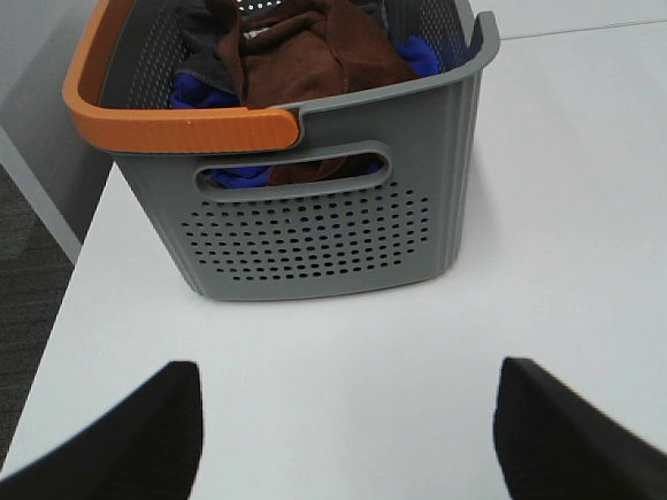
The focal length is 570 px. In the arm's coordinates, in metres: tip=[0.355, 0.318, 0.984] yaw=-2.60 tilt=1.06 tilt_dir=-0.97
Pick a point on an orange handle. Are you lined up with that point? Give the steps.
Orange handle: at (167, 121)
Spot straight below the gripper: below the image
Error right in the image ≈ -0.106 m
Error up in the image ≈ 0.206 m
Image right, in the arm's axes = (cos(yaw), sin(yaw)) = (cos(-2.60), sin(-2.60)) = (-0.857, -0.516)
Image up, in the arm's axes = (-sin(yaw), cos(yaw)) = (0.516, -0.857)
Move = error right * image right + error up * image up = -0.106 * (-0.857, -0.516) + 0.206 * (0.516, -0.857) = (0.197, -0.122) m
New position = tip + move = (0.355, 0.318) + (0.197, -0.122) = (0.552, 0.196) m
Length of the move = sqrt(0.197^2 + (-0.122)^2) = 0.232 m
Lined up (within 0.02 m)? 0.232 >= 0.02, so no
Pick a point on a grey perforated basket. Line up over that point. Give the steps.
Grey perforated basket: at (328, 236)
Spot straight below the gripper: below the image
Error right in the image ≈ -0.027 m
Error up in the image ≈ 0.209 m
Image right, in the arm's axes = (cos(yaw), sin(yaw)) = (cos(-2.60), sin(-2.60)) = (-0.857, -0.516)
Image up, in the arm's axes = (-sin(yaw), cos(yaw)) = (0.516, -0.857)
Move = error right * image right + error up * image up = -0.027 * (-0.857, -0.516) + 0.209 * (0.516, -0.857) = (0.131, -0.165) m
New position = tip + move = (0.355, 0.318) + (0.131, -0.165) = (0.486, 0.153) m
Length of the move = sqrt(0.131^2 + (-0.165)^2) = 0.211 m
Lined up to begin with (within 0.02 m)? 0.211 >= 0.02, so no
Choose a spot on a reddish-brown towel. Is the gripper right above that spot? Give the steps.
Reddish-brown towel: at (309, 59)
Spot straight below the gripper: below the image
Error right in the image ≈ -0.041 m
Error up in the image ≈ 0.372 m
Image right, in the arm's axes = (cos(yaw), sin(yaw)) = (cos(-2.60), sin(-2.60)) = (-0.857, -0.516)
Image up, in the arm's axes = (-sin(yaw), cos(yaw)) = (0.516, -0.857)
Move = error right * image right + error up * image up = -0.041 * (-0.857, -0.516) + 0.372 * (0.516, -0.857) = (0.227, -0.298) m
New position = tip + move = (0.355, 0.318) + (0.227, -0.298) = (0.582, 0.020) m
Length of the move = sqrt(0.227^2 + (-0.298)^2) = 0.375 m
Lined up (within 0.02 m)? 0.375 >= 0.02, so no
